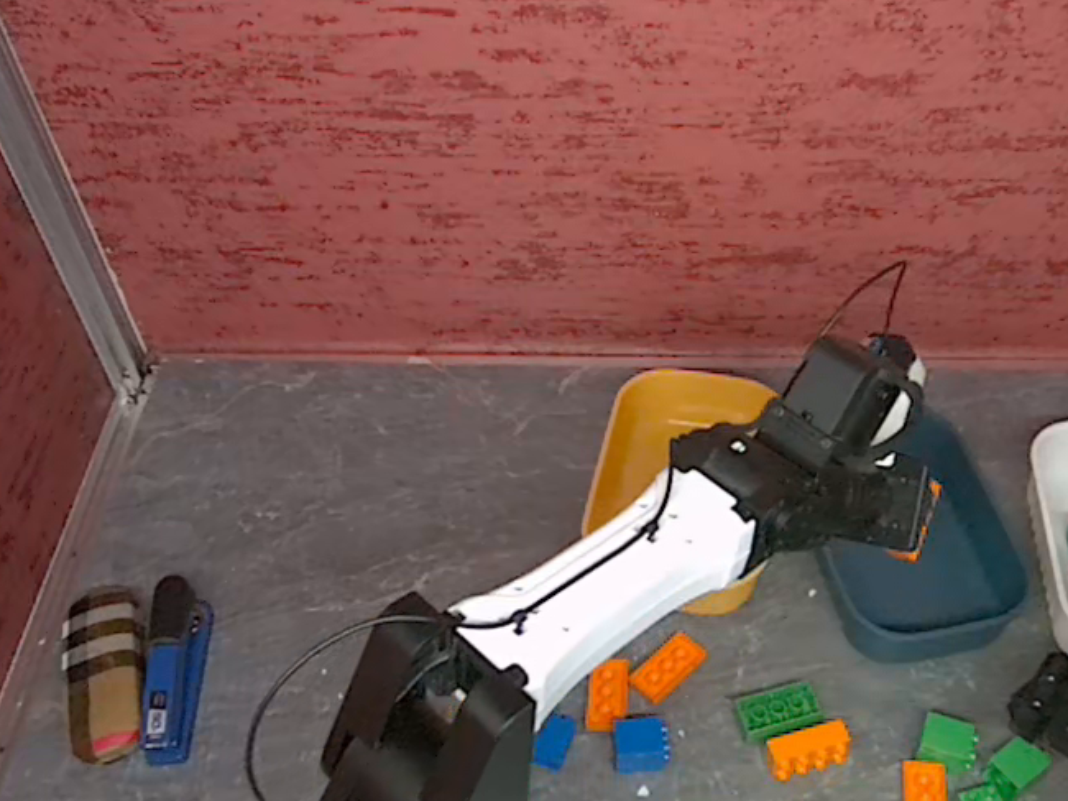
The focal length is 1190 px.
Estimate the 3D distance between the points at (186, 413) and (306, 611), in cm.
28.4
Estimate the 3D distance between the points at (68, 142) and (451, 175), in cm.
34.5
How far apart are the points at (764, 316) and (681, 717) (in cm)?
45.3
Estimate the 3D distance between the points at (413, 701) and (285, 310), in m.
0.720
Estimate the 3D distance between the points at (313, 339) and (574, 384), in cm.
28.3
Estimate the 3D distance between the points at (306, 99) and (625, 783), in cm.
64.2
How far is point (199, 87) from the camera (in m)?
1.024
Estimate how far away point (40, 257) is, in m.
1.113
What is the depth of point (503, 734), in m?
0.541
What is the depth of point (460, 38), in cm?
97.7
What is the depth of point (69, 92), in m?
1.038
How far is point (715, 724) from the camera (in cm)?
97.6
